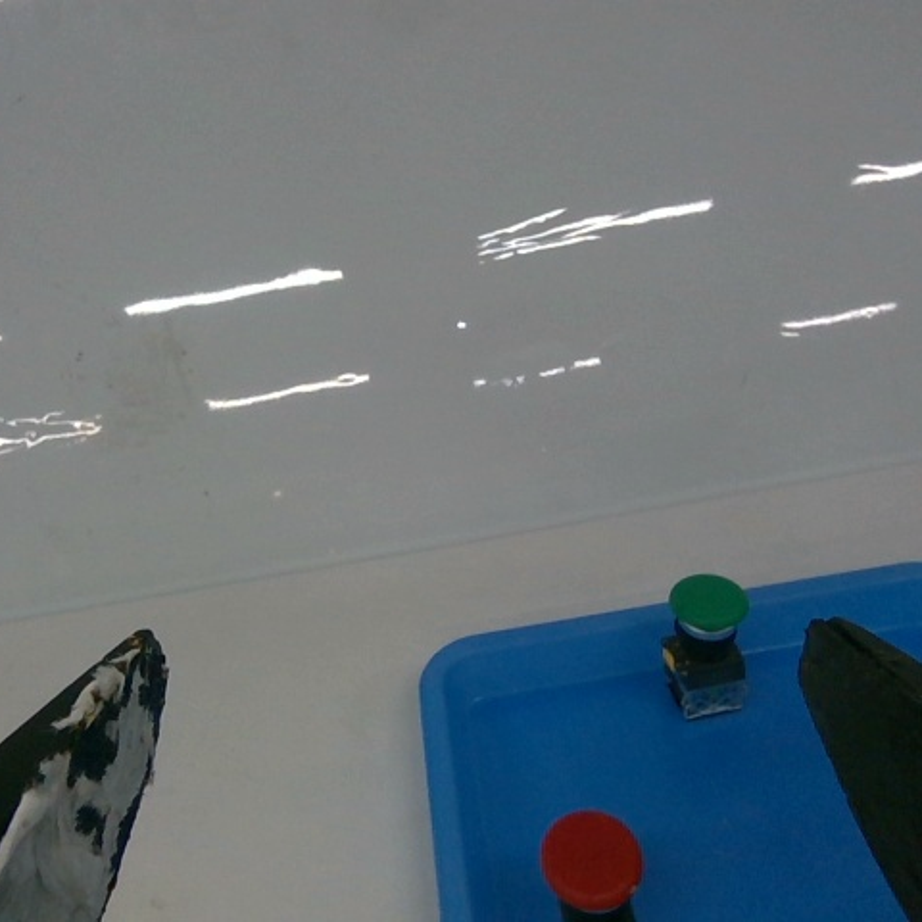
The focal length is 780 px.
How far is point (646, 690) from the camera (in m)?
0.439
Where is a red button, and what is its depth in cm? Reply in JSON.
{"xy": [588, 853], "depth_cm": 29.5}
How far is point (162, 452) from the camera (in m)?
0.589
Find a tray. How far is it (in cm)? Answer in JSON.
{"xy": [550, 721], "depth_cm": 43.2}
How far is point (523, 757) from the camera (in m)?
0.416
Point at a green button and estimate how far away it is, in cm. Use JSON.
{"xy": [707, 604], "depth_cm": 38.8}
